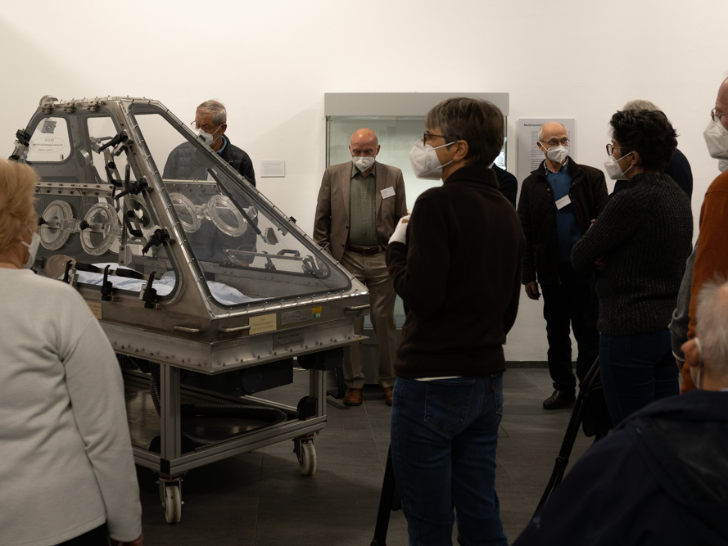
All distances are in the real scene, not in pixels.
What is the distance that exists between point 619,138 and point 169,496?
232 centimetres

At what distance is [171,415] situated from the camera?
2.88 metres

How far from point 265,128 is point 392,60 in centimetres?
122

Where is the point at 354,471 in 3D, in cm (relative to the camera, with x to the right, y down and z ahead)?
(-5, 103, 361)

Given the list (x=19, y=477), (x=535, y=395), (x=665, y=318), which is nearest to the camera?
(x=19, y=477)

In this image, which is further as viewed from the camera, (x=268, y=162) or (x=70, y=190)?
(x=268, y=162)

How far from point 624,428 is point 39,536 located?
116cm

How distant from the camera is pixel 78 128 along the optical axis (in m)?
3.34

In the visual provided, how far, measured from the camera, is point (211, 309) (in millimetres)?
2627

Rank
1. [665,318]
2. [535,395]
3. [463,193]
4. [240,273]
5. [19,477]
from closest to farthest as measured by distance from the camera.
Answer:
[19,477] < [463,193] < [665,318] < [240,273] < [535,395]

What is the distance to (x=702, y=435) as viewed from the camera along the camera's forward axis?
3.07 ft

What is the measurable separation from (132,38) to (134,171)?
3271mm

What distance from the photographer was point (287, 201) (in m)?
6.00

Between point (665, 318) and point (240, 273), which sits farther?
point (240, 273)

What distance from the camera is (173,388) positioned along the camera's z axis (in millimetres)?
2882

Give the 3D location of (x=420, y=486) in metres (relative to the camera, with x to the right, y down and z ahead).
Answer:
(0.15, 0.58, 1.88)

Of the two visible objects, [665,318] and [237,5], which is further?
[237,5]

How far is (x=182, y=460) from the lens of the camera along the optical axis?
2929 mm

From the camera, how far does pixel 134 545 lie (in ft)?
5.26

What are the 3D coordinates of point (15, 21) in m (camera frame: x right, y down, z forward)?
(-2.86, -2.06, 5.71)

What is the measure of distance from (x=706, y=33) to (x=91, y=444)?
6.15 m

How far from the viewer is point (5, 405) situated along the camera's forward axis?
139 centimetres

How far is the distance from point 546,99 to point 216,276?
3.87 m
